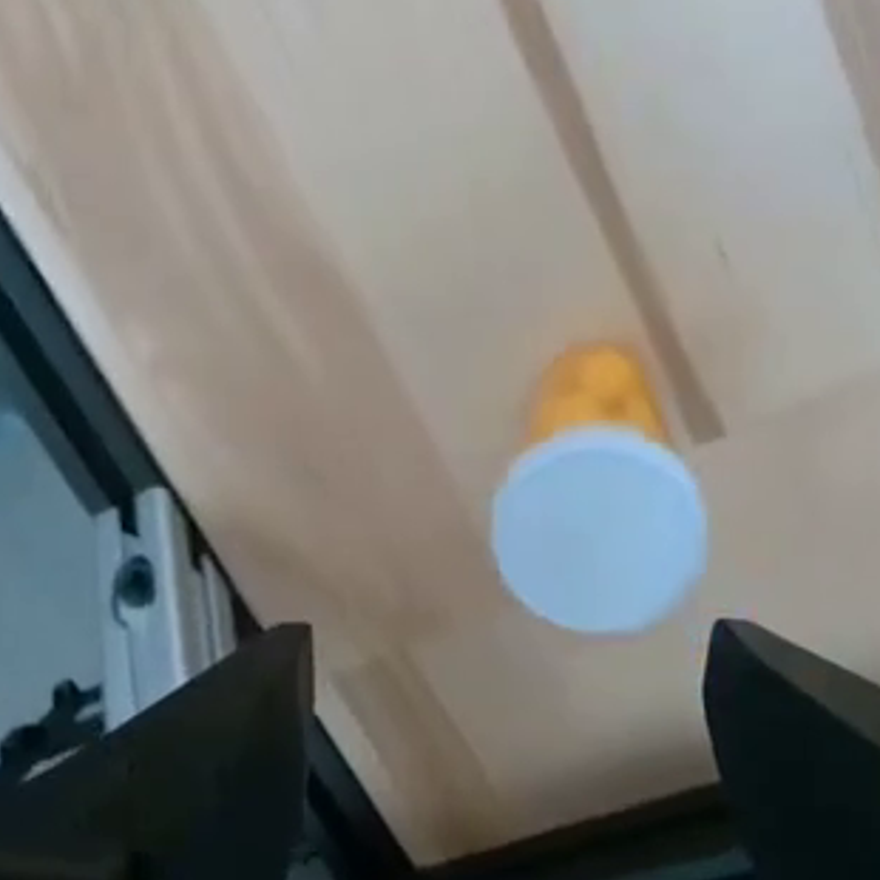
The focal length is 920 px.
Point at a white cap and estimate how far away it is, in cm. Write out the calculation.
Position in the image: (597, 501)
Edges: (492, 529), (705, 529)
Apparent size = 705 - 492 = 213 px
Physical size ≈ 2.5 cm
Depth = focal length · physical size / apparent size = 920 · 2.5 / 213 = 10.8 cm
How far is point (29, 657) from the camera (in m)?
1.244
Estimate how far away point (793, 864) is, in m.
0.085
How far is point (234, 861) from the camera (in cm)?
7.5
